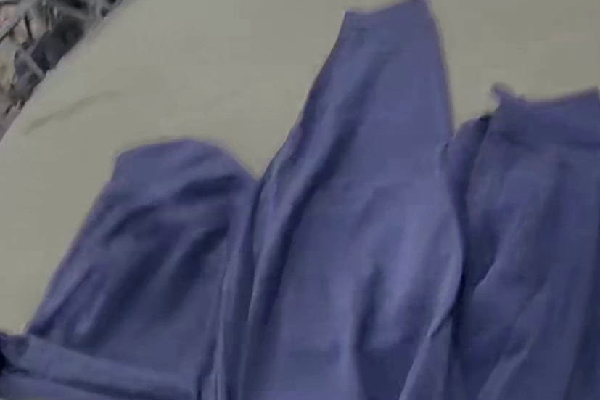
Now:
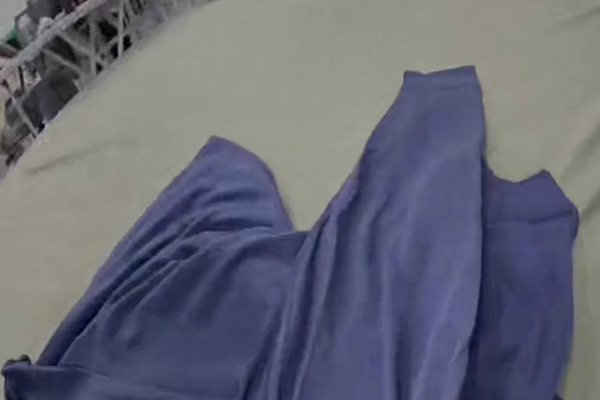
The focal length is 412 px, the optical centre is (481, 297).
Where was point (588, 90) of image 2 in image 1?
out of view
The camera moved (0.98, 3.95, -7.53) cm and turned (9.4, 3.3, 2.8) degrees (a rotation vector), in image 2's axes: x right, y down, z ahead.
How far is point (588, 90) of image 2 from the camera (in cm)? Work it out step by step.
In image 1: out of view, so can't triangulate
Depth by eye ≈ 42.5 cm
